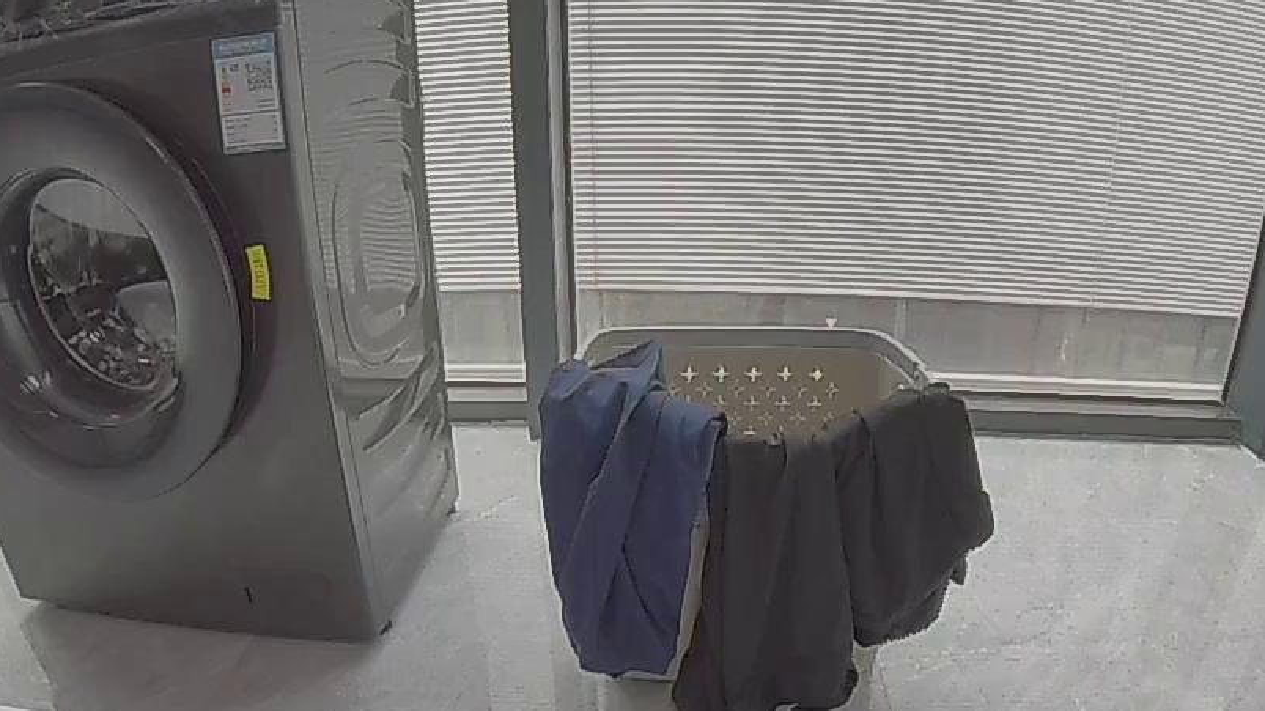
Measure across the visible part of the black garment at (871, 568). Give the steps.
Actual size ~ 28.3 cm
Opposite edges: (699, 608), (975, 545)
Size in the image = sqrt((975 - 699)**2 + (608 - 545)**2) = 283 px
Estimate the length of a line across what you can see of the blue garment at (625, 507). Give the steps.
Actual size ~ 14.9 cm
Opposite edges: (543, 505), (698, 510)
Size in the image = sqrt((698 - 543)**2 + (510 - 505)**2) = 155 px
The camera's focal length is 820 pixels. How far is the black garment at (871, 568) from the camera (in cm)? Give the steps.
Depth = focal length * actual size / size in the image = 820 * 28.3 / 283 = 82.0 cm
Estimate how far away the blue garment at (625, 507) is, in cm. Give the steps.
Depth = focal length * actual size / size in the image = 820 * 14.9 / 155 = 78.8 cm
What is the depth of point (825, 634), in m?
0.803
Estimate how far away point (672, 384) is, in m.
1.014
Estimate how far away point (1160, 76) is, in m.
1.299
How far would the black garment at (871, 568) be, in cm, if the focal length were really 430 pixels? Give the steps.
Depth = focal length * actual size / size in the image = 430 * 28.3 / 283 = 43.0 cm
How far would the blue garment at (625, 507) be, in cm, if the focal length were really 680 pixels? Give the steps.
Depth = focal length * actual size / size in the image = 680 * 14.9 / 155 = 65.4 cm
